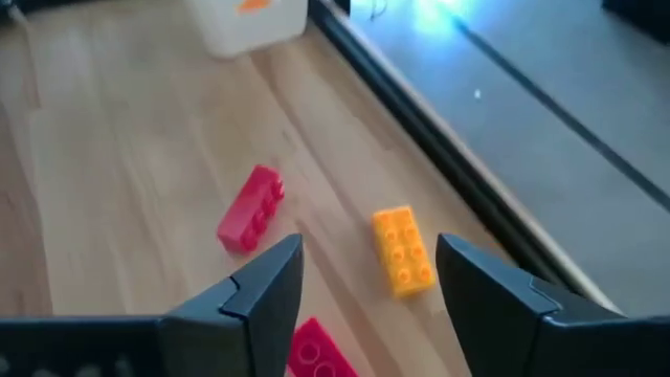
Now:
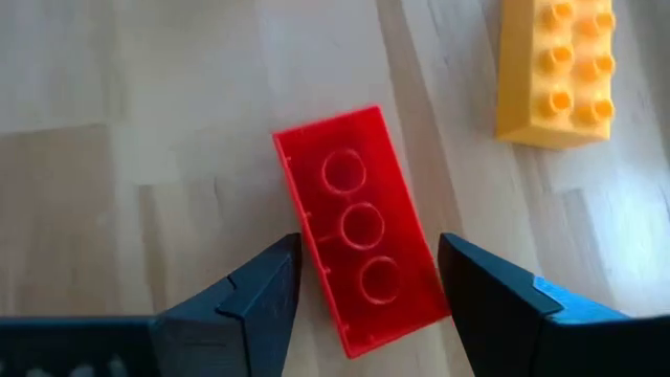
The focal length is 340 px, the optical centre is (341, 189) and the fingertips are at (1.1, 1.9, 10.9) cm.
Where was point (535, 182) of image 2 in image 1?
[421, 315]
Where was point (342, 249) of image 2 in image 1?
out of view
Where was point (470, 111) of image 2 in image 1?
[373, 291]
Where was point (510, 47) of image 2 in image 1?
[379, 254]
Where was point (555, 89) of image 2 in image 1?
[399, 272]
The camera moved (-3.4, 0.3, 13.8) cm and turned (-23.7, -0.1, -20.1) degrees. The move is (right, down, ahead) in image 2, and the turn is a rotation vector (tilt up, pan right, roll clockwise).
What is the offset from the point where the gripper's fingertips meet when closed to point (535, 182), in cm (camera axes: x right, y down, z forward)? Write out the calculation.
Same point in image 1: (421, 315)
Lens distortion: small
Without the rotation = (421, 315) rotated by (23.7, 0.1, 20.1) degrees = (395, 190)
Shift in x = 395 - 535 = -140 px
Pixels from centre = 395 - 341 = 54 px
Depth = (focal length * move right - pixels from centre * move ahead) / shift = (340 * (-3.4) - 54 * 13.8) / (-140) = (-1156 - 745.2) / (-140) = -1901.2 / (-140) = 13.6 cm
Right of the camera = (x - centre x) * depth / focal length = (535 - 341) * 13.6 / 340 = 7.8 cm
Down from the camera = (y - centre y) * depth / focal length = (182 - 189) * 13.6 / 340 = -0.3 cm
Offset = (right, down, depth) - fingertips = (7.8, -0.3, 13.6) - (1.1, 1.9, 10.9) = (6.7, -2.2, 2.7) cm
Between the fingers? no
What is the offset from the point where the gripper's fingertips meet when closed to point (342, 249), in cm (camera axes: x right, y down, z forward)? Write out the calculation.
Same point in image 1: out of view, so can't triangulate
Estimated depth: about 9.3 cm
Right of the camera = (x - centre x) * depth / focal length = (342 - 341) * 9.3 / 340 = 0.0 cm
Down from the camera = (y - centre y) * depth / focal length = (249 - 189) * 9.3 / 340 = 1.6 cm
Offset = (right, down, depth) - fingertips = (0.0, 1.6, 9.3) - (1.1, 1.9, 10.9) = (-1.1, -0.3, -1.6) cm
Between the fingers? yes
